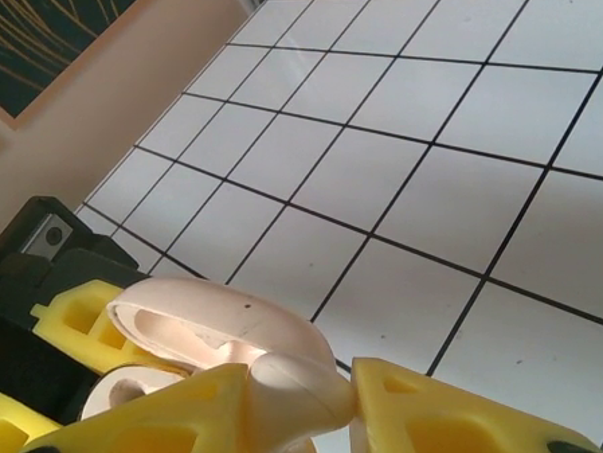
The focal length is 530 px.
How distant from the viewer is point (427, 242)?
40.2cm

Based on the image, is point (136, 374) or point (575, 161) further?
point (575, 161)

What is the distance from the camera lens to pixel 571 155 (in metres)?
0.388

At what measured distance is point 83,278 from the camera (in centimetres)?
14.3

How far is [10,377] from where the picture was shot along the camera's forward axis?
151 mm

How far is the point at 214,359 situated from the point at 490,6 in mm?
528

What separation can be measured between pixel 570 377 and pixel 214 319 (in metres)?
0.272

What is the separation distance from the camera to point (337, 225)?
1.487ft

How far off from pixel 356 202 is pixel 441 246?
0.092m

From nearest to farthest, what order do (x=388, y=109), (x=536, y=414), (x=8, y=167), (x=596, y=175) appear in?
(x=536, y=414)
(x=596, y=175)
(x=388, y=109)
(x=8, y=167)

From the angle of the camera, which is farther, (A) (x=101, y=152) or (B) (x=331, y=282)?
(A) (x=101, y=152)

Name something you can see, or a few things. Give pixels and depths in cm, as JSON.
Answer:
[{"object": "earbud", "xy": [290, 389], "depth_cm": 8.8}]

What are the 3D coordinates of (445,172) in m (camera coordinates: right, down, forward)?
(0.117, -0.044, 0.432)

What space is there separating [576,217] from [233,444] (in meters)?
0.349

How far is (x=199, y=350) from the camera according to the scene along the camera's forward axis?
0.115m

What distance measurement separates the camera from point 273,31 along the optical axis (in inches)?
27.92

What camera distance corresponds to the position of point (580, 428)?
0.291m

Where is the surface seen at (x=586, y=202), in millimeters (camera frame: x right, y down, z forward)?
(193, -17, 362)
